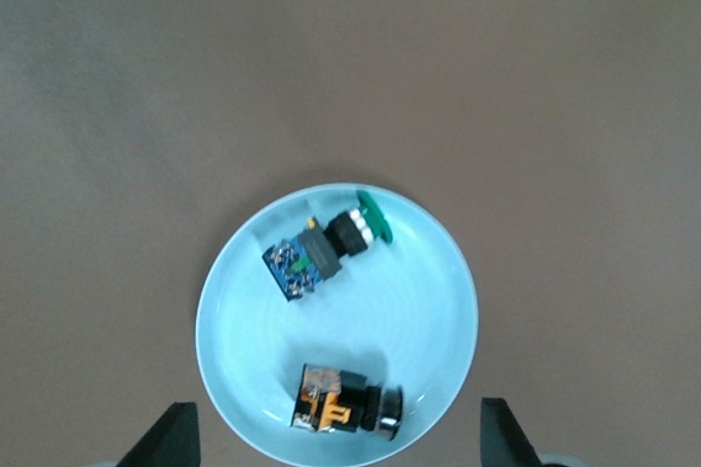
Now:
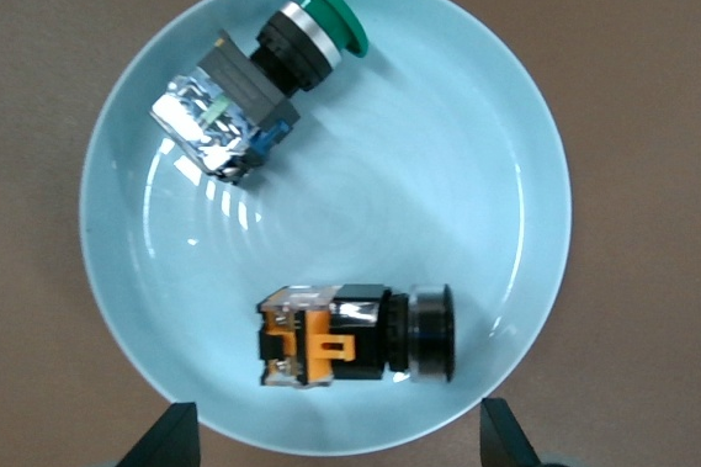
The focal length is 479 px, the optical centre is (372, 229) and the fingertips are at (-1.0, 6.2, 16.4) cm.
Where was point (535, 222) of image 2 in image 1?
[451, 352]
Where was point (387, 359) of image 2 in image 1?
[362, 423]
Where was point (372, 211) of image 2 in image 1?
[364, 328]
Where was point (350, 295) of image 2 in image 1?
[349, 384]
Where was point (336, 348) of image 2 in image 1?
[339, 414]
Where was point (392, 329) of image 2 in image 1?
[370, 408]
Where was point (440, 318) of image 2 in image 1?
[396, 406]
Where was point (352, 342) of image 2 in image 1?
[348, 412]
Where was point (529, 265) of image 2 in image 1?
[442, 376]
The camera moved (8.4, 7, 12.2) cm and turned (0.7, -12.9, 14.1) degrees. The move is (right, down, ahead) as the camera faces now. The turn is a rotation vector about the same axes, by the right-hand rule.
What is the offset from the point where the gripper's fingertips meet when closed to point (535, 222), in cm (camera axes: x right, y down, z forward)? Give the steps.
Same point in image 1: (451, 352)
Lens distortion: small
Without the rotation = (451, 352) rotated by (-0.7, 12.9, -14.1) degrees = (599, 329)
Parallax in y = 329 - 222 = 107 px
Pixels from centre = 329 - 229 = 100 px
Depth = (focal length * move down - pixels from centre * move ahead) / parallax = (479 * 7 - 100 * 12.2) / 107 = (3353 - 1220) / 107 = 2133 / 107 = 19.9 cm
Right of the camera = (x - centre x) * depth / focal length = (535 - 372) * 19.9 / 479 = 6.8 cm
Down from the camera = (y - centre y) * depth / focal length = (222 - 229) * 19.9 / 479 = -0.3 cm
From the fingertips = (right, down, depth) - fingertips = (6.8, -0.3, 19.9) - (-1.0, 6.2, 16.4) = (7.8, -6.5, 3.5) cm
Between the fingers? no
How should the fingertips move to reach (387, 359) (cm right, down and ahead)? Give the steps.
Same point in image 1: (362, 423)
Lens distortion: small
Without the rotation = (362, 423) rotated by (-0.7, 12.9, -14.1) degrees = (521, 419)
Parallax in x = 521 - 387 = 134 px
Pixels from centre = 521 - 372 = 149 px
Depth = (focal length * move right - pixels from centre * move ahead) / parallax = (479 * 8.4 - 149 * 12.2) / 134 = (4023.6 - 1817.8) / 134 = 2205.8 / 134 = 16.5 cm
Right of the camera = (x - centre x) * depth / focal length = (387 - 372) * 16.5 / 479 = 0.5 cm
Down from the camera = (y - centre y) * depth / focal length = (359 - 229) * 16.5 / 479 = 4.5 cm
From the fingertips = (right, down, depth) - fingertips = (0.5, 4.5, 16.5) - (-1.0, 6.2, 16.4) = (1.5, -1.7, 0.1) cm
Between the fingers? maybe
